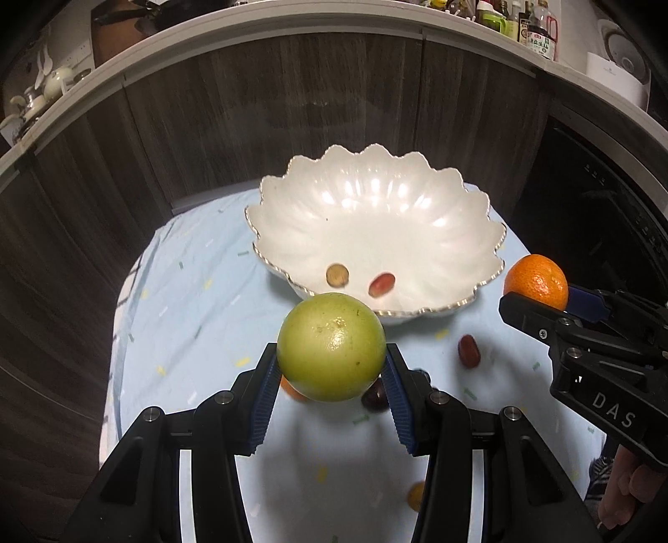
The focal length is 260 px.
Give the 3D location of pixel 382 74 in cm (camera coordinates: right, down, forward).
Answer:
(10.0, -40.6, 36.5)

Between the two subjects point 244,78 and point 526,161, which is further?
point 526,161

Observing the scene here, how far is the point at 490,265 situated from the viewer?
213mm

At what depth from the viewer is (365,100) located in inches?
16.21

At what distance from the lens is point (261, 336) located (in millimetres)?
238

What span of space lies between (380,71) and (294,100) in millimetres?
179

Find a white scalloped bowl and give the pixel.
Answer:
(376, 201)

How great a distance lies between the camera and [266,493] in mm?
149

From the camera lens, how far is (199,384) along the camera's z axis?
205mm

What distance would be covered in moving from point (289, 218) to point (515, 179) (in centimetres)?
71.4

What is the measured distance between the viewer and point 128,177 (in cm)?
40.7

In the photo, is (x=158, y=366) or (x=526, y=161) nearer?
(x=158, y=366)

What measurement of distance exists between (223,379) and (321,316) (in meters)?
0.167

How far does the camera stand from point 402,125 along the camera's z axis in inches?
18.23

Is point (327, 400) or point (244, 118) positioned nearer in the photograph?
point (327, 400)

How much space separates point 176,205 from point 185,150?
14.5cm

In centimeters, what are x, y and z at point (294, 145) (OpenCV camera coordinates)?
(-7.5, -28.6, 47.0)

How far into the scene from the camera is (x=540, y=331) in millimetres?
91

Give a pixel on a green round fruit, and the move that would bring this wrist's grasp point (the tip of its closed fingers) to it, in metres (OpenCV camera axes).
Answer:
(331,347), offset (0.000, -0.013, -0.042)
